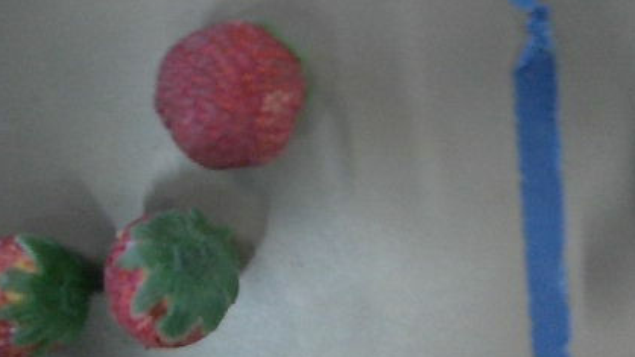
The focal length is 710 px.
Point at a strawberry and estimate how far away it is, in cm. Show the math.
Location: (230, 99)
Edges: (155, 94), (304, 94)
Apparent span = 304 − 155 = 149 px
Real span ≈ 3.1 cm
Distance from the camera = focal length × real span / apparent span = 710 × 3.1 / 149 = 14.8 cm
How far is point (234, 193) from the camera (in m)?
0.173
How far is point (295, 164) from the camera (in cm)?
17.0
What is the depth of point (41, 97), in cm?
17.3
